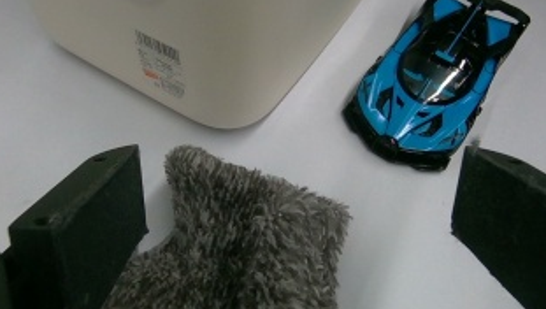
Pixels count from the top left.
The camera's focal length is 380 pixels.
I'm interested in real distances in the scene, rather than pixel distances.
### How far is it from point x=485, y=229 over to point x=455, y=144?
My estimate is 13.6 cm.

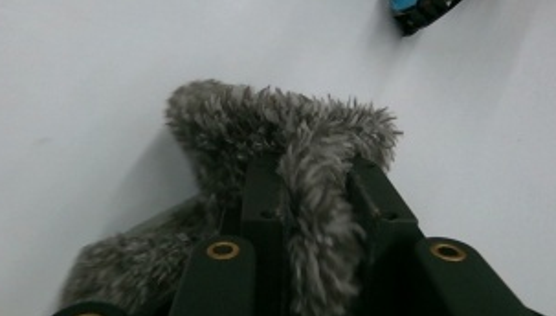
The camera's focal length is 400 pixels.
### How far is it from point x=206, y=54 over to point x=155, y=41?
My estimate is 2.6 cm.

